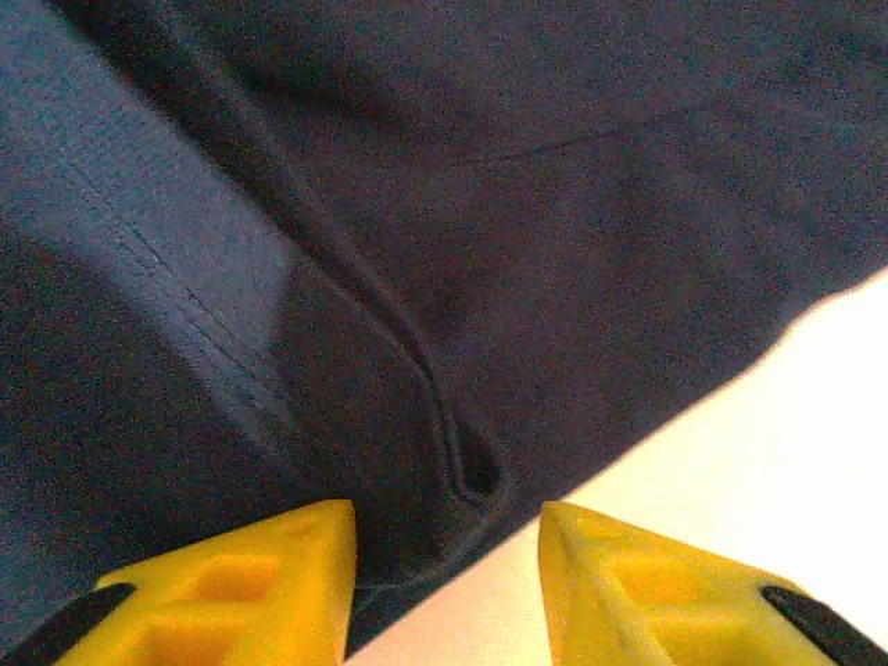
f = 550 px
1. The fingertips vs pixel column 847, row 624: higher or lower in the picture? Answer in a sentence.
The fingertips are higher in the picture.
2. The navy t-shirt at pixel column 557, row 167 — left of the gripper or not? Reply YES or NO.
NO
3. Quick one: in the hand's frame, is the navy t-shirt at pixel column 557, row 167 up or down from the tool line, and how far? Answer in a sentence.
The TCP, moving up or down in gripper coordinates to center on the navy t-shirt at pixel column 557, row 167, needs to go 5.0 cm up.
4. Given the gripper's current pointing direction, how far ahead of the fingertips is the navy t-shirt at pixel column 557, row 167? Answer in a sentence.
The along-axis distance from the fingertips to the navy t-shirt at pixel column 557, row 167 works out to 6.3 cm.
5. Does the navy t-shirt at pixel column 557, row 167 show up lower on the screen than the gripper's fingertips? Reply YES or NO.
NO.
